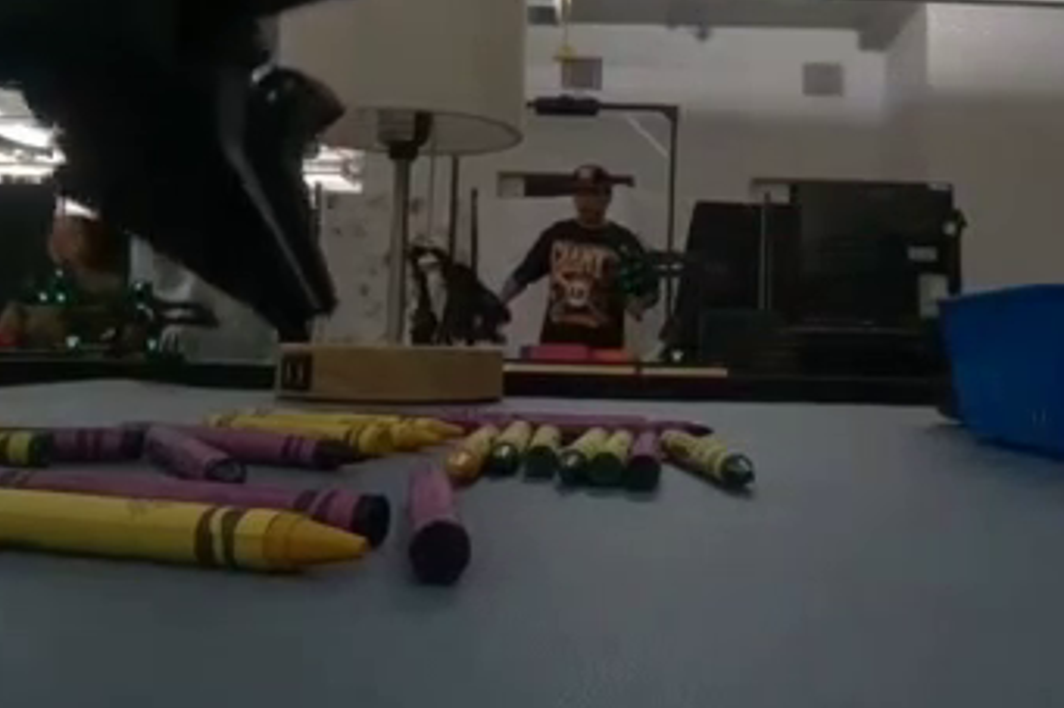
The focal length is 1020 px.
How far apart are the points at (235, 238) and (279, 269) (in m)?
0.015
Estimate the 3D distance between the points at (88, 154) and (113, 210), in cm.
2.0
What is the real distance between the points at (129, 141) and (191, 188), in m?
0.021
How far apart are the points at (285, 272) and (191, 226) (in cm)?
3.0
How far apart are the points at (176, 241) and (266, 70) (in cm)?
10.5
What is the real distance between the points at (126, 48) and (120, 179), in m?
0.039
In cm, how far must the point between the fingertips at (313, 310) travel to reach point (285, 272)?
2.1
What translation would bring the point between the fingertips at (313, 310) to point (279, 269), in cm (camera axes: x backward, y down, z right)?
1.8, -1.3, -0.4
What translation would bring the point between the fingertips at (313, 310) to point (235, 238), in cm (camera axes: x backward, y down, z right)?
2.1, -2.3, -1.6
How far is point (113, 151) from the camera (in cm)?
28.9
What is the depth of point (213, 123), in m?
0.293
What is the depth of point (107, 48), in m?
0.293
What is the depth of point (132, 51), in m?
0.281
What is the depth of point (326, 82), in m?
0.401
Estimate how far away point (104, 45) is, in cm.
29.2
